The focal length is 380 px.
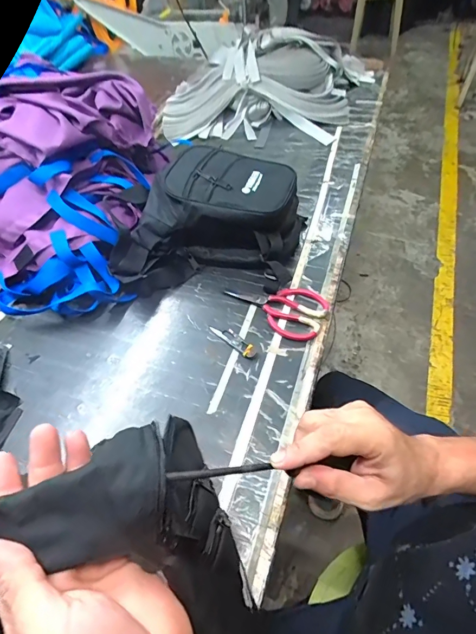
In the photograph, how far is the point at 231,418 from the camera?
0.550 meters

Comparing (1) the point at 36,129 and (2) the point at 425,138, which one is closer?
(1) the point at 36,129

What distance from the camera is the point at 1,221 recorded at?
27.54 inches

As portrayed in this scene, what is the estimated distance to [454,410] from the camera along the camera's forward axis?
1286mm

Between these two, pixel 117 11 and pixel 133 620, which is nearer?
pixel 133 620

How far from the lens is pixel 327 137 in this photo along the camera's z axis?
1.008 metres

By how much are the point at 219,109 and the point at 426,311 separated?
1.063 m

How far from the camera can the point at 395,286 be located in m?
1.670

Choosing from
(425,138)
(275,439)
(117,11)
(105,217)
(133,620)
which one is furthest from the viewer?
(425,138)

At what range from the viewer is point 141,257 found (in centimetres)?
69.5

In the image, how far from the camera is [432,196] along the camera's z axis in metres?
1.982

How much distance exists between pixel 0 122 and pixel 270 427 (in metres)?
0.738

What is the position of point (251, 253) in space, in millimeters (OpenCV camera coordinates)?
(24, -116, 702)

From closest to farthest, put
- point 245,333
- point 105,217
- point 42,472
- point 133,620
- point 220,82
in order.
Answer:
point 133,620 < point 42,472 < point 245,333 < point 105,217 < point 220,82

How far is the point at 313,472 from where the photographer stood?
314 millimetres

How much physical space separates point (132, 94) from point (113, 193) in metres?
0.188

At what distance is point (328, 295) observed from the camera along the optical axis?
2.208ft

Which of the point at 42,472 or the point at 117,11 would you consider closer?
the point at 42,472

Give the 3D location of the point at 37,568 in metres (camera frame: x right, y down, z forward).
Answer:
(-0.109, 0.137, 0.209)

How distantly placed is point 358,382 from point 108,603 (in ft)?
2.075

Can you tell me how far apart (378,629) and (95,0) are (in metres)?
2.025

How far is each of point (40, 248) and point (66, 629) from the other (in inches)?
24.35

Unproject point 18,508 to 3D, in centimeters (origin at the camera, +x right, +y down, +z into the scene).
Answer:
(-12.9, 11.2, 22.6)
